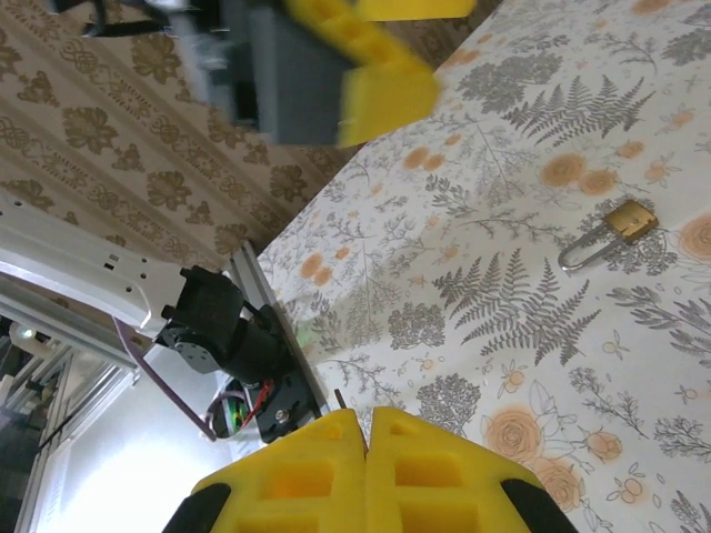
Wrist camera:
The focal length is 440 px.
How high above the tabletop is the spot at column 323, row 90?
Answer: 0.260 m
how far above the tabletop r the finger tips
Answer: 0.231 m
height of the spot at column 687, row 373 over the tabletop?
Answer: 0.000 m
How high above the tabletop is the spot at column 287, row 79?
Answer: 0.270 m
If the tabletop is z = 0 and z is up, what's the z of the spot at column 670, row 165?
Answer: 0.000 m
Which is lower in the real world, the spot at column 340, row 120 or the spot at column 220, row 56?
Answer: The spot at column 340, row 120
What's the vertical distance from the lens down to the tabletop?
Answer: 0.305 m
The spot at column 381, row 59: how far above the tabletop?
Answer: 0.254 m
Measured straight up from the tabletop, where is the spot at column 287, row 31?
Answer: 0.281 m
